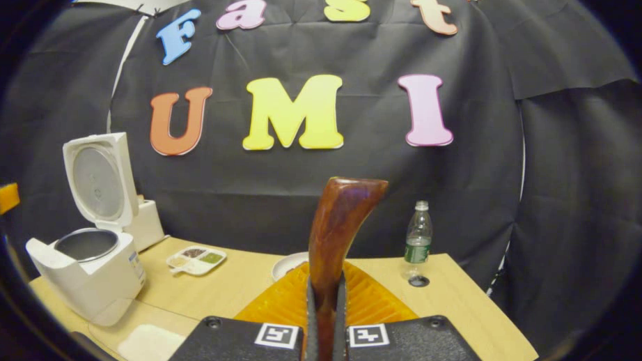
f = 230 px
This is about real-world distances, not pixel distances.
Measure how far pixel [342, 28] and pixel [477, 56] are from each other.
approx. 0.562 meters

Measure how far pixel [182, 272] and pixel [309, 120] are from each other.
approx. 0.668 meters

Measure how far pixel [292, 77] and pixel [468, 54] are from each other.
approx. 0.712 meters

